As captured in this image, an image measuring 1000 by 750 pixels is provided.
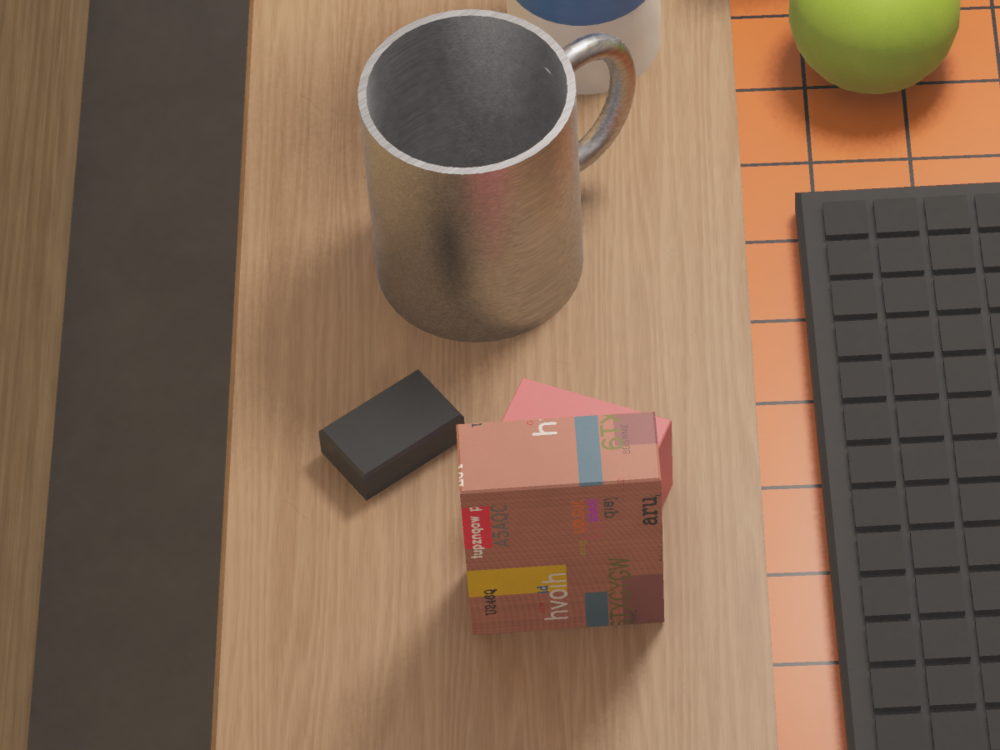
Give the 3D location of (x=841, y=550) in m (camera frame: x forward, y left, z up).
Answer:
(1.454, -0.120, -0.062)

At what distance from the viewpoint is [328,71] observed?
1.620 metres

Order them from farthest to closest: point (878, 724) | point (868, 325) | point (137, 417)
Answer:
point (137, 417), point (868, 325), point (878, 724)

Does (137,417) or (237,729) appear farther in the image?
(137,417)

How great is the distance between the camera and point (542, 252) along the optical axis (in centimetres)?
150.7

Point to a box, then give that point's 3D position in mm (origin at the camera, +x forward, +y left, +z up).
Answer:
(562, 522), at (1403, -21, -50)

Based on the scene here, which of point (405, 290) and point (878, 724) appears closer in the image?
point (878, 724)

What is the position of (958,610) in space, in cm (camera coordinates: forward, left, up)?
(143.2, -16.0, -8.2)

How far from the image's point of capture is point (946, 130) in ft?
5.206

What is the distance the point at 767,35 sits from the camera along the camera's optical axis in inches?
63.80

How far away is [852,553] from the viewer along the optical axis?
145.2 cm

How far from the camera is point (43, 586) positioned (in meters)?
2.608

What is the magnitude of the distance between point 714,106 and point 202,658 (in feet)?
3.428

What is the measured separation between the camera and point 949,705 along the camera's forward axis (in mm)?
1410

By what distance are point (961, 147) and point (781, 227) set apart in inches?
3.14

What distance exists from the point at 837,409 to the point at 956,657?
0.116 meters

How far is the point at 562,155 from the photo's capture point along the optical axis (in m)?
1.479

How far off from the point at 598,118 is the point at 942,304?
150 mm
